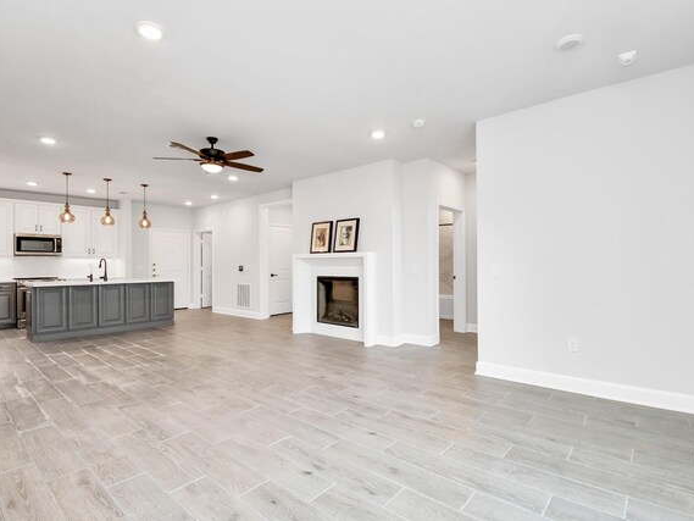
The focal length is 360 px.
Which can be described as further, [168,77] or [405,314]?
[405,314]

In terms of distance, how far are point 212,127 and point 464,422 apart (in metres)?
3.94

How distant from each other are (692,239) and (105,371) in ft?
18.9

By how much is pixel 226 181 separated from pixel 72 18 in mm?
4426

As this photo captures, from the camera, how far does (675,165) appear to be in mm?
2965

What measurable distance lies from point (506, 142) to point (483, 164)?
31 cm

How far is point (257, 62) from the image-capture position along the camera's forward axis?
2.86 metres

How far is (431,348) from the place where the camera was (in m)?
5.14

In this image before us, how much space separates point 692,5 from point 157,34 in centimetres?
345

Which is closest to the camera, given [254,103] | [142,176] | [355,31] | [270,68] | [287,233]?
[355,31]

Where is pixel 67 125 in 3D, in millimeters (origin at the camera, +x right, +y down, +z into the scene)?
(-3119, -1512, 4050)

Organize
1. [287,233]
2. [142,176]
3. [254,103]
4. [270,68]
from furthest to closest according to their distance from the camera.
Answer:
[287,233] → [142,176] → [254,103] → [270,68]

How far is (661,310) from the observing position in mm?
3004

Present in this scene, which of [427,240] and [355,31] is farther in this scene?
[427,240]

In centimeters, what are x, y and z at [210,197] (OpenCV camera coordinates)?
(-312, -145, 827)

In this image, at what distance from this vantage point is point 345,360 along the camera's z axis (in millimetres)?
4535

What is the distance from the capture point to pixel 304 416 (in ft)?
9.40

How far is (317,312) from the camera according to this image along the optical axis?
638cm

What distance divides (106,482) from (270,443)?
0.92 metres

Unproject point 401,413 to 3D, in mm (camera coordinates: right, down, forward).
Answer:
(445, 1232, 2921)

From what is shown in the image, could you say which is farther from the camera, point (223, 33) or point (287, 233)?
point (287, 233)

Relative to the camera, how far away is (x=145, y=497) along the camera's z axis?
1.89 metres

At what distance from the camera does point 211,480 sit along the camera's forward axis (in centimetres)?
203
